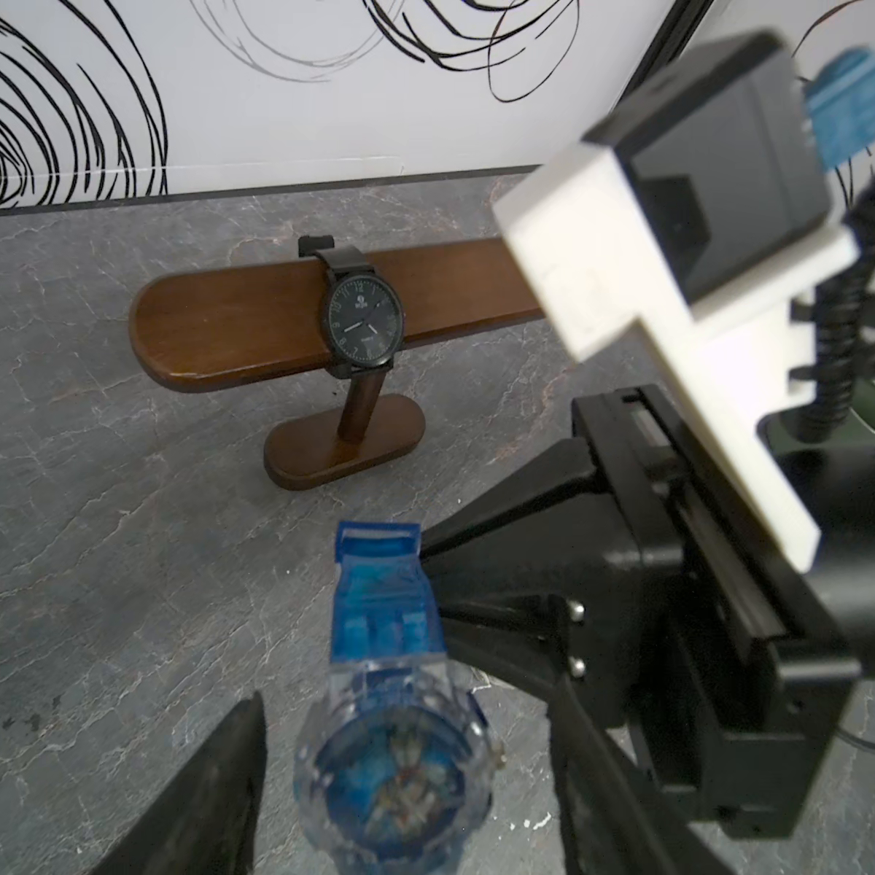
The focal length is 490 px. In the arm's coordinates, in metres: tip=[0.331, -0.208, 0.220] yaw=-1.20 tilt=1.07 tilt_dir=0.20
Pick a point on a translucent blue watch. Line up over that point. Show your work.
Translucent blue watch: at (397, 745)
Where the gripper would land: (405, 719)
Error right in the picture ≈ -0.004 m
Error up in the picture ≈ -0.005 m
Picture right, in the arm's axes = (cos(yaw), sin(yaw)) = (cos(-1.20), sin(-1.20)) = (0.362, -0.932)
Picture up, in the arm's axes = (-sin(yaw), cos(yaw)) = (0.932, 0.362)
Move = error right × picture right + error up × picture up = -0.004 × (0.362, -0.932) + (-0.005) × (0.932, 0.362) = (-0.006, 0.002) m
New position = tip + move = (0.331, -0.208) + (-0.006, 0.002) = (0.325, -0.206) m
Distance to move = √((-0.006)² + 0.002²) = 0.006 m
Lined up before moving (within 0.02 m)? 0.006 < 0.02, so yes
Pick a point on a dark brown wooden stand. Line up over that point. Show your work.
Dark brown wooden stand: at (222, 329)
Where the gripper would land: (405, 719)
Error right in the picture ≈ -0.062 m
Error up in the picture ≈ 0.140 m
Picture right, in the arm's axes = (cos(yaw), sin(yaw)) = (cos(-1.20), sin(-1.20)) = (0.362, -0.932)
Picture up, in the arm's axes = (-sin(yaw), cos(yaw)) = (0.932, 0.362)
Move = error right × picture right + error up × picture up = -0.062 × (0.362, -0.932) + 0.140 × (0.932, 0.362) = (0.108, 0.108) m
New position = tip + move = (0.331, -0.208) + (0.108, 0.108) = (0.439, -0.100) m
Distance to move = √(0.108² + 0.108²) = 0.153 m
Lined up before moving (within 0.02 m)? 0.153 ≥ 0.02, so no
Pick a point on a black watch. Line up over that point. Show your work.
Black watch: at (362, 311)
Where the gripper would land: (405, 719)
Error right in the picture ≈ -0.004 m
Error up in the picture ≈ 0.161 m
Picture right, in the arm's axes = (cos(yaw), sin(yaw)) = (cos(-1.20), sin(-1.20)) = (0.362, -0.932)
Picture up, in the arm's axes = (-sin(yaw), cos(yaw)) = (0.932, 0.362)
Move = error right × picture right + error up × picture up = -0.004 × (0.362, -0.932) + 0.161 × (0.932, 0.362) = (0.149, 0.062) m
New position = tip + move = (0.331, -0.208) + (0.149, 0.062) = (0.480, -0.146) m
Distance to move = √(0.149² + 0.062²) = 0.161 m
Lined up before moving (within 0.02 m)? 0.161 ≥ 0.02, so no
